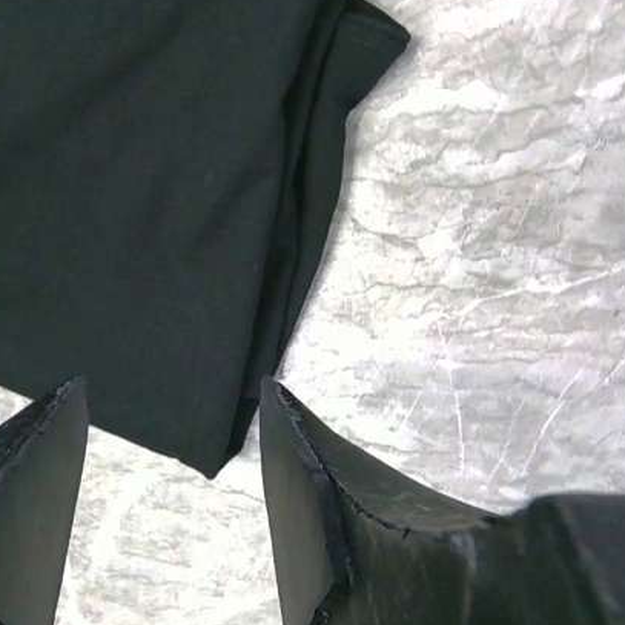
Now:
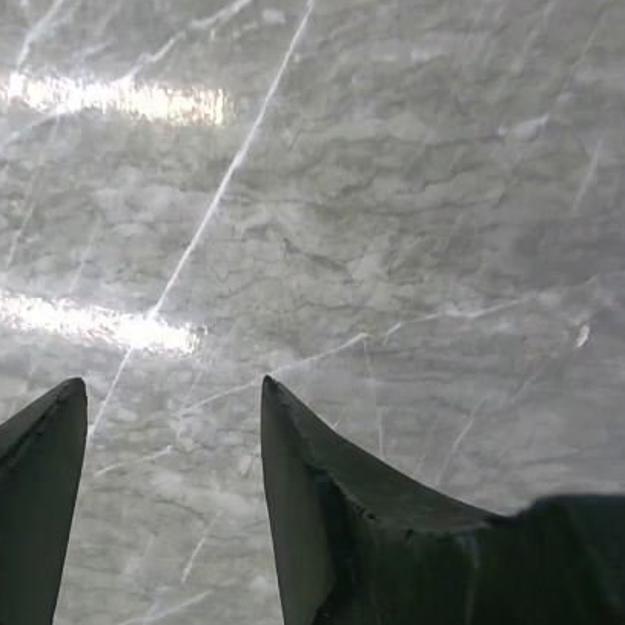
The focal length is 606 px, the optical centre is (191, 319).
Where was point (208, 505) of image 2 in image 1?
hidden
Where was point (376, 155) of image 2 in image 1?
[445, 127]
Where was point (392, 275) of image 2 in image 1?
[466, 250]
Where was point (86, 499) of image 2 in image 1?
[157, 490]
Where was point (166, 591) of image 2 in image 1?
[238, 587]
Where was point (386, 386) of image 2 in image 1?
[463, 368]
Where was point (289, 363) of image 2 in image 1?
[359, 346]
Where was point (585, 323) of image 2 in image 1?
out of view
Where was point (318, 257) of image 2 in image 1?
[387, 235]
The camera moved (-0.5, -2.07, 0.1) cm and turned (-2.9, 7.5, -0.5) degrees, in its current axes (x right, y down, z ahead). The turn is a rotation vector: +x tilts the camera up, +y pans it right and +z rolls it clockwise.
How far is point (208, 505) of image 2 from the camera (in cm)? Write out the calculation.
Match in image 1: hidden, so can't triangulate
Depth by eye ≈ 29.6 cm
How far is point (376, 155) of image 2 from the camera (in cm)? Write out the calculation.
Match in image 1: (445, 127)
Lens distortion: small
With the camera's turn undone = (445, 127) rotated by (2.9, -7.5, 0.5) degrees = (361, 104)
Shift in y = 104 - 155 = -51 px
Pixels from centre = 104 - 319 = -215 px
Depth = (focal length × move down - pixels from centre × move ahead) / shift = (606 × (-2.07) - (-215) × 0.1) / (-51) = (-1254.42 - (-21.5)) / (-51) = -1232.92 / (-51) = 24.2 cm
